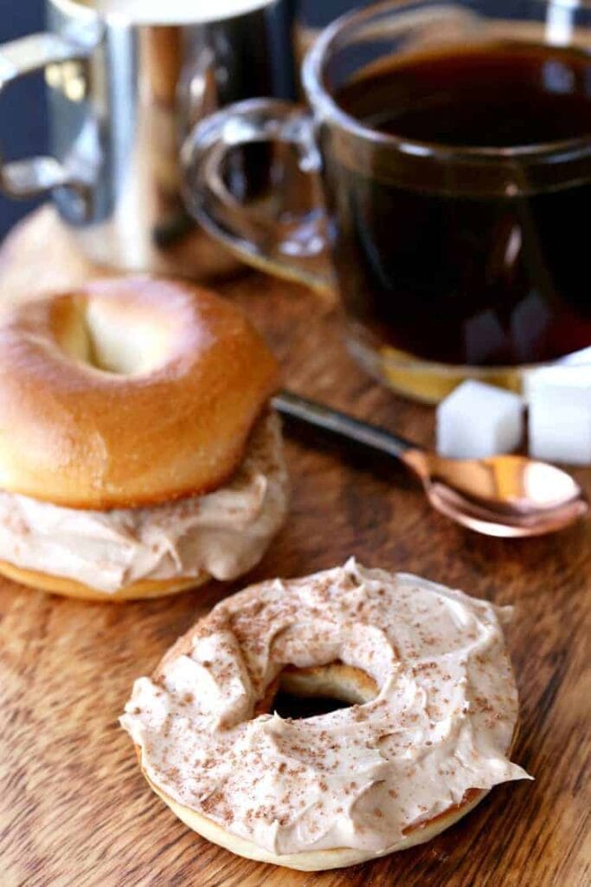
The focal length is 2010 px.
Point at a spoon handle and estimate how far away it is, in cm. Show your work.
Pixel: (340, 425)
Endpoints: (273, 398), (418, 448)
Size in the image = √((418 - 273)² + (448 - 398)²) = 153 px
Real size ≈ 3.6 cm
Depth = focal length · real size / size in the image = 2010 · 3.6 / 153 = 47.3 cm
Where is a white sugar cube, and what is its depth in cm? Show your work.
Pixel: (478, 421)
Endpoints: (437, 431), (523, 411)
Size in the image = √((523 - 437)² + (431 - 411)²) = 88 px
Real size ≈ 2.0 cm
Depth = focal length · real size / size in the image = 2010 · 2.0 / 88 = 45.7 cm
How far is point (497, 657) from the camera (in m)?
0.397
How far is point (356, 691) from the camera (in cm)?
40.4
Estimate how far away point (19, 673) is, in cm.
42.1
